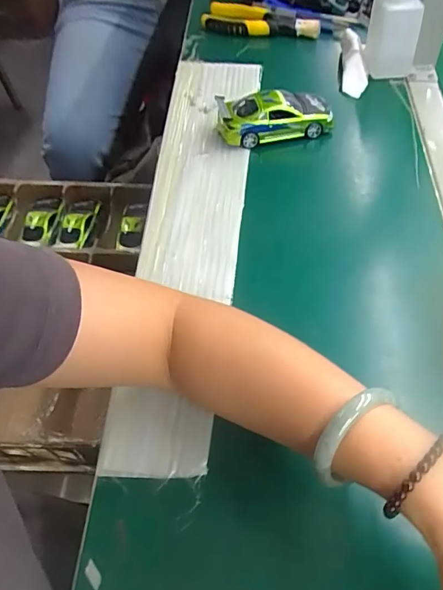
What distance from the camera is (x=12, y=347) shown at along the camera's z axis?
23.8cm

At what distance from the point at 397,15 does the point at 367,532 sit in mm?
568

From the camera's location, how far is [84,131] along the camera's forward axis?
3.424 feet

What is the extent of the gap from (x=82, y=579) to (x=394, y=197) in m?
0.445

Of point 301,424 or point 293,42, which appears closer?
point 301,424

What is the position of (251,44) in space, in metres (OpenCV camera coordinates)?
(0.051, -0.368, 0.700)

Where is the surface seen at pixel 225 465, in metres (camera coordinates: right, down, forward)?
(0.004, 0.124, 0.310)

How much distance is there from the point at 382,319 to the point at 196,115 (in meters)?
0.347

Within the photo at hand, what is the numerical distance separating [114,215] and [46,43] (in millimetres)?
1990

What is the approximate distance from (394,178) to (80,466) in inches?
20.16

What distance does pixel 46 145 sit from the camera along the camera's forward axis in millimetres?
1025

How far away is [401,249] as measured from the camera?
496 mm

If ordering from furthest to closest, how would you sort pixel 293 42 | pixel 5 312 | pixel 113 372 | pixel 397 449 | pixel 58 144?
1. pixel 58 144
2. pixel 293 42
3. pixel 113 372
4. pixel 5 312
5. pixel 397 449

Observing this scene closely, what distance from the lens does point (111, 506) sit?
303 millimetres

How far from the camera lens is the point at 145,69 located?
3.994ft

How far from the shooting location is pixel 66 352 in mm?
255

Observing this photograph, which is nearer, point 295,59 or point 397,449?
point 397,449

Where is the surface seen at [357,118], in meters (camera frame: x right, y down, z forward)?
(0.168, -0.213, 0.546)

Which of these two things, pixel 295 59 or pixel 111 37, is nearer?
pixel 295 59

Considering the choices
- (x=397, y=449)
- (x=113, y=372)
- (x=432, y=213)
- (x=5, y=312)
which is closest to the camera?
(x=397, y=449)

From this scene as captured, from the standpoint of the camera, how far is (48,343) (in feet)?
0.814

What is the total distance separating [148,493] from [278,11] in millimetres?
688

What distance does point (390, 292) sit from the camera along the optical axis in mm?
542
